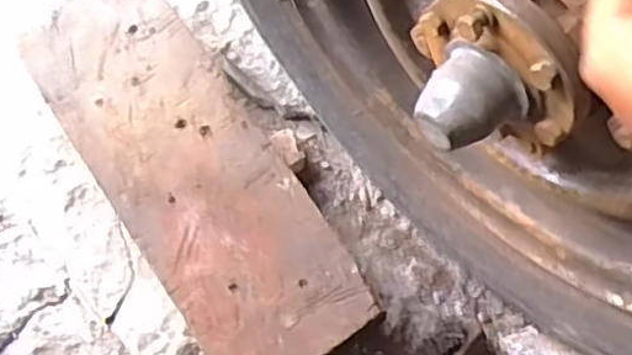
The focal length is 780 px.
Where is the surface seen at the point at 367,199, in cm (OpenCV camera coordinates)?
(5.4, 2.3, 83.1)

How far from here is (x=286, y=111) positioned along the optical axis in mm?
850

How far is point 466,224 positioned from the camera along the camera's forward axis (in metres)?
0.700

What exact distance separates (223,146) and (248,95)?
0.459 feet

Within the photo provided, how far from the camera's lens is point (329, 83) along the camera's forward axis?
27.53 inches

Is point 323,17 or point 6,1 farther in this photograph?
point 6,1

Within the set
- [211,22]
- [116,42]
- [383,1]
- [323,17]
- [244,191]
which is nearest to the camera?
[383,1]

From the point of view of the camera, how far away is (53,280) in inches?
30.65

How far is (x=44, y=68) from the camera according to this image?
0.789 meters

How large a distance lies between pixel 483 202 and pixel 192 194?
0.858 feet

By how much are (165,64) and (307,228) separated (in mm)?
224

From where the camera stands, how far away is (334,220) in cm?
81.9

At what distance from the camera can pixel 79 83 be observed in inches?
30.72

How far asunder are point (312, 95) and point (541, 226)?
0.778ft

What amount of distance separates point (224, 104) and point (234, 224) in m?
0.121

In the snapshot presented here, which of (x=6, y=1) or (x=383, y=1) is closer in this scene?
(x=383, y=1)

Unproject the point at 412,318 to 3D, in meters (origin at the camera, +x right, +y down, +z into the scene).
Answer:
(0.094, 0.138, 0.765)

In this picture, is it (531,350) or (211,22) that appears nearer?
(531,350)

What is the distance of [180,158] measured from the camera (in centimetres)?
73.8

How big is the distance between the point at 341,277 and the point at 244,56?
0.957ft

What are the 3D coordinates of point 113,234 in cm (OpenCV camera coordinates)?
(-20.9, 5.9, 79.8)

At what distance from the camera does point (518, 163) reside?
578 millimetres

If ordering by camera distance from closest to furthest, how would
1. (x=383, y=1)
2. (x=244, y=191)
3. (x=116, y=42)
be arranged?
(x=383, y=1) → (x=244, y=191) → (x=116, y=42)
